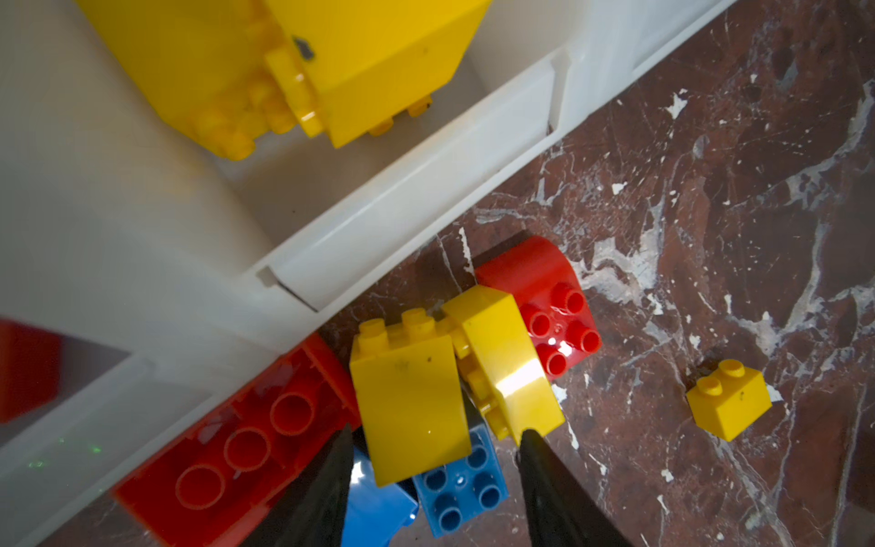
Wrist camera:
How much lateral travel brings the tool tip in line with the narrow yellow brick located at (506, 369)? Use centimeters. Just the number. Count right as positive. +2.4
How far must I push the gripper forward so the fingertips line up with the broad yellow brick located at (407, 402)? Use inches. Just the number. 0.3
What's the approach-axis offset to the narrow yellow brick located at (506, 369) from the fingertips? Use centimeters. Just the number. 1.6
